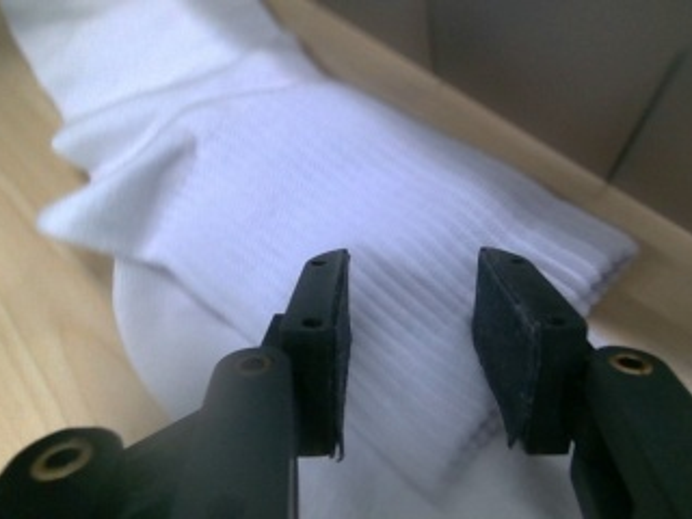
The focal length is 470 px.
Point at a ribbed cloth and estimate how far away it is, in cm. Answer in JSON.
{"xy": [260, 169], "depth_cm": 12.1}
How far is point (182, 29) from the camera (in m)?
0.164
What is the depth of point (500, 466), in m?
0.096
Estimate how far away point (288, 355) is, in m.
0.071
